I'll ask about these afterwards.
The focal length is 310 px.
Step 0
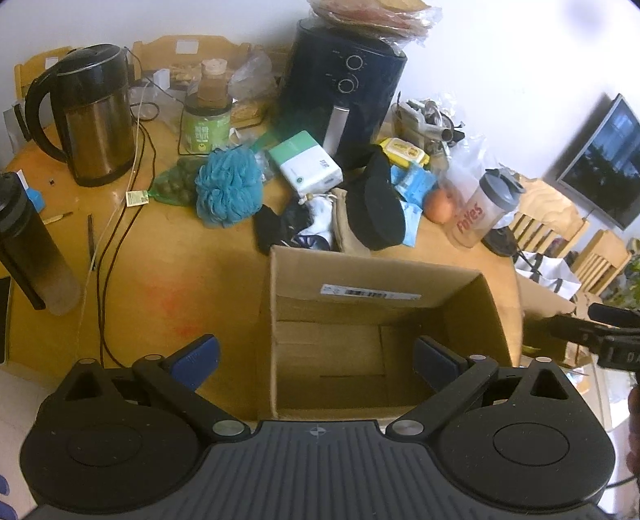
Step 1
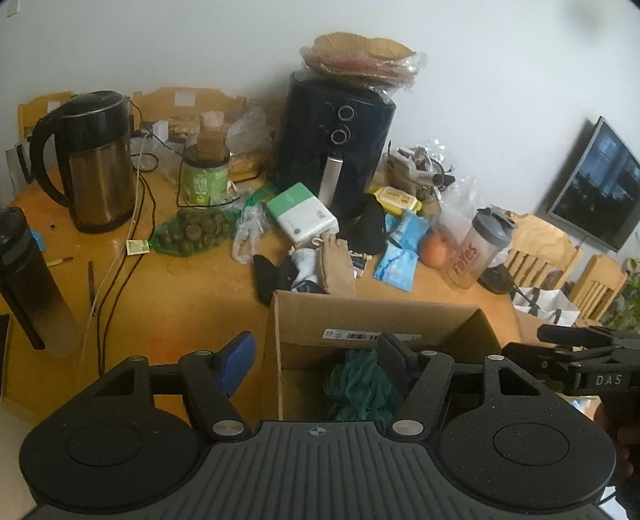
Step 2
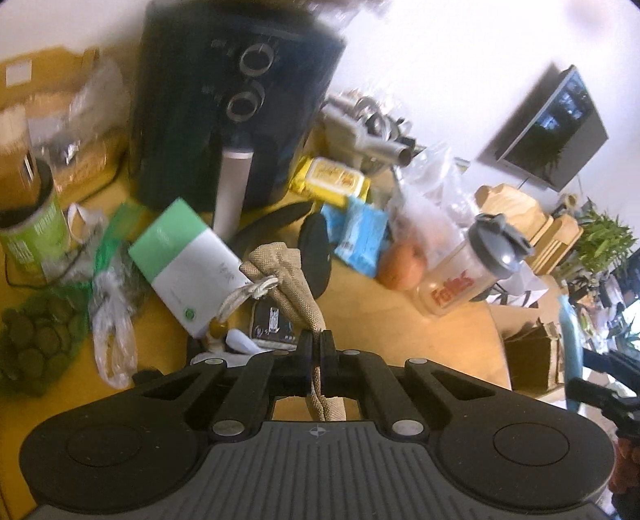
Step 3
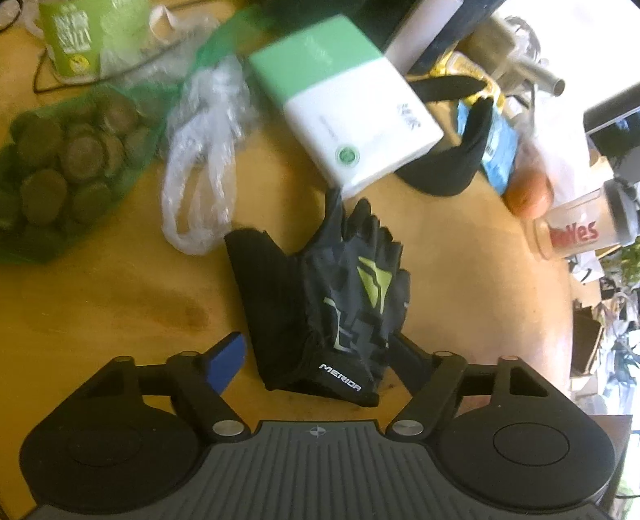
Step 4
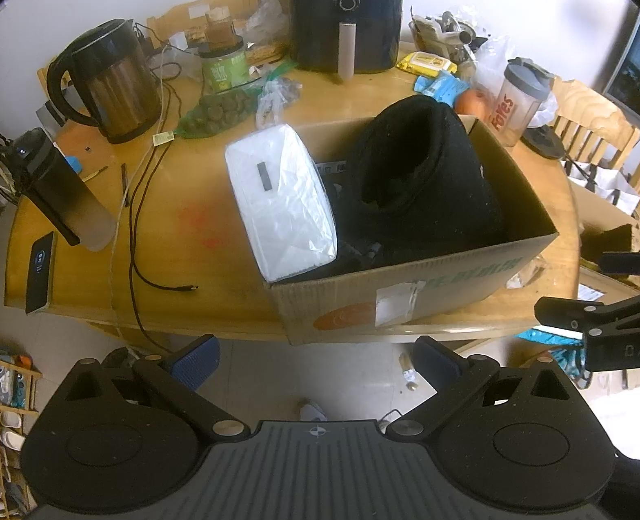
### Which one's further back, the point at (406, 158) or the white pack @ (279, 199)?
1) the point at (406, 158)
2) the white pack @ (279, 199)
1

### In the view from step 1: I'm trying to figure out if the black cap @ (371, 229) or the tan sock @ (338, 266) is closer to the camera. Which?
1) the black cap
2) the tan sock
2

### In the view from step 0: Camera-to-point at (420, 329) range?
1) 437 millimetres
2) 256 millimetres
1

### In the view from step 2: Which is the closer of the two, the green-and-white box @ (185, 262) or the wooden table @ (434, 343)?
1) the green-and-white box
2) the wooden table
1

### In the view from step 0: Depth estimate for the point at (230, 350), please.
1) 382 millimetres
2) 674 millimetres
1

